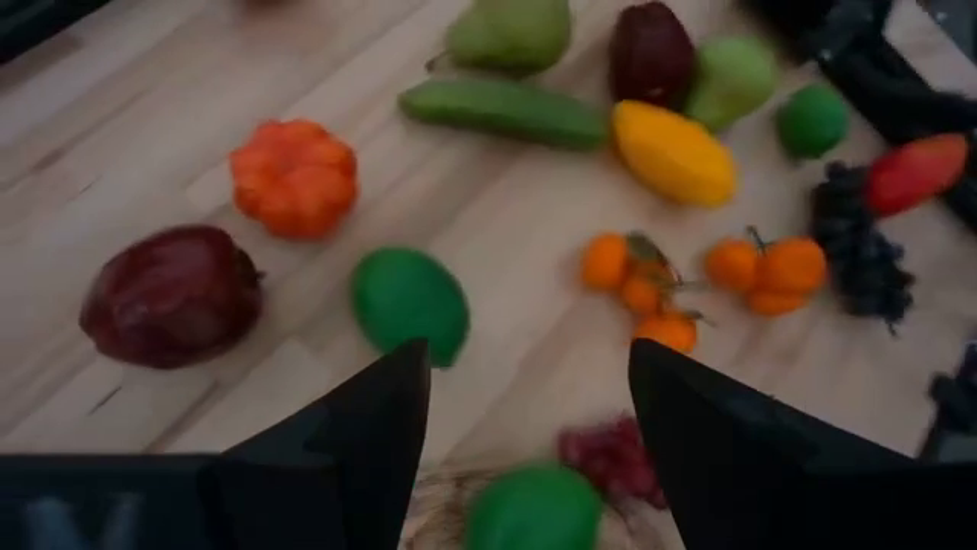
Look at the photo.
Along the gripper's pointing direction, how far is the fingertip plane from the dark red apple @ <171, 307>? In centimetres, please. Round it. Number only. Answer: 14
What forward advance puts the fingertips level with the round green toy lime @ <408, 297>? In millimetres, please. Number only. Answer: 181
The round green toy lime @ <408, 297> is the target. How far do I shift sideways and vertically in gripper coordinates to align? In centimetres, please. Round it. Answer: left 6; down 6
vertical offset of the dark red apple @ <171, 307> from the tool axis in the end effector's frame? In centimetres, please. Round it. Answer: down 4
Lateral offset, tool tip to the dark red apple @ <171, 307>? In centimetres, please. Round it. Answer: left 18
